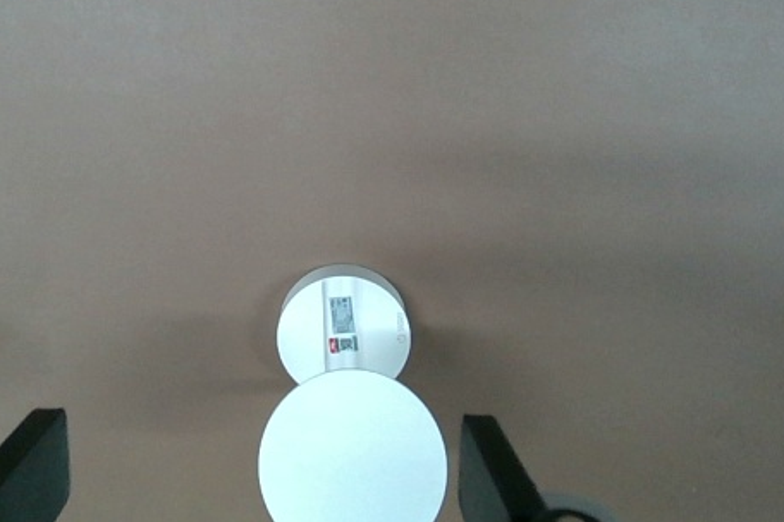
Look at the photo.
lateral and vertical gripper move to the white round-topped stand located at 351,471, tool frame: right by 4 cm / down by 13 cm
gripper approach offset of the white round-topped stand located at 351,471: 24 cm
